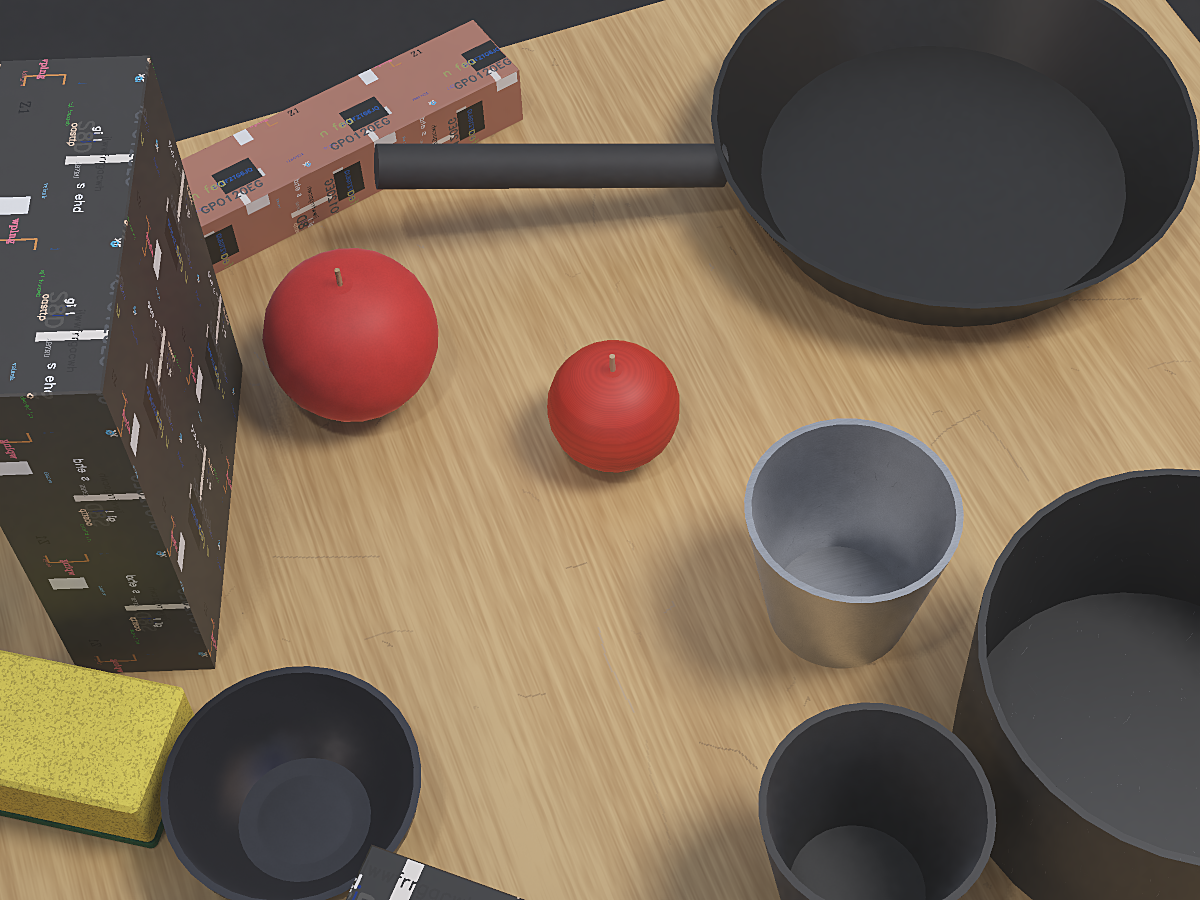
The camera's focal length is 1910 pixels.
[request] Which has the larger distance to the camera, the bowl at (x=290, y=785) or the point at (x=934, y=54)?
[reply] The farther one is the point at (x=934, y=54).
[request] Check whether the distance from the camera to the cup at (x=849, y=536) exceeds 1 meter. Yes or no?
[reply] No.
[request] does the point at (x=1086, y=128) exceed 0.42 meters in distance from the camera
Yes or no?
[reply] Yes.
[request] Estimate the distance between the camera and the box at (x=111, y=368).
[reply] It's 0.675 meters away.
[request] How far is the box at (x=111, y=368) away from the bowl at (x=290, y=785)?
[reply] Close to 0.213 meters.
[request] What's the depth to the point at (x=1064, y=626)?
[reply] Its depth is about 0.832 meters.
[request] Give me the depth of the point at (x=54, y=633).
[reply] 0.846 meters.
